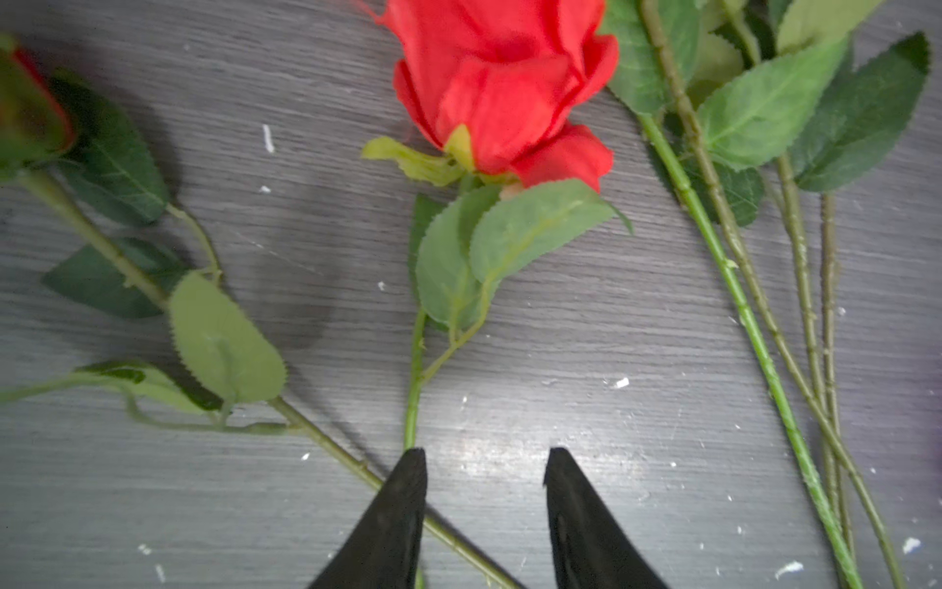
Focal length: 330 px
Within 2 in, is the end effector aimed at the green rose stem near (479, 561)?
no

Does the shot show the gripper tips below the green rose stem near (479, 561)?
No.

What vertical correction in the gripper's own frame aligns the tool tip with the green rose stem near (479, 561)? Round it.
Move the gripper 8 cm down.

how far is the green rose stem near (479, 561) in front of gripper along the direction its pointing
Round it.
About 2 cm, forward only.

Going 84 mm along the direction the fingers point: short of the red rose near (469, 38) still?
no

